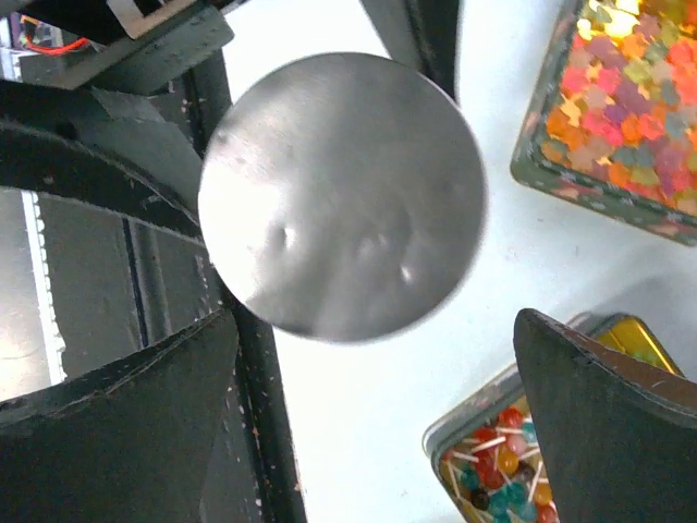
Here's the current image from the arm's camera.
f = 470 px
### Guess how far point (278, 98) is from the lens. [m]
0.134 m

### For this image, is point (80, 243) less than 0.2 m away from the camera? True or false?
False

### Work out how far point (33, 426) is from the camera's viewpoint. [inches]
2.6 in

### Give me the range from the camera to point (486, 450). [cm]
33.1 cm

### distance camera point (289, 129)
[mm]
133 mm

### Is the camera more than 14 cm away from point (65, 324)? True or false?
True

